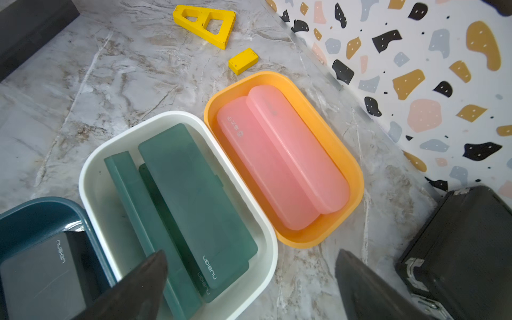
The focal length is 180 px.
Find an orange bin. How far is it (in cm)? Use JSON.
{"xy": [303, 239], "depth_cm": 23.4}
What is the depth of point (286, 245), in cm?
28.1
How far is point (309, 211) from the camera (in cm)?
25.8
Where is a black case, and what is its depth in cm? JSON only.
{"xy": [454, 266], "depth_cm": 24.1}
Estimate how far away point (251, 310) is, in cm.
24.8
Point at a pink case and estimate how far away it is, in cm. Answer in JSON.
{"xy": [294, 171], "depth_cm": 25.9}
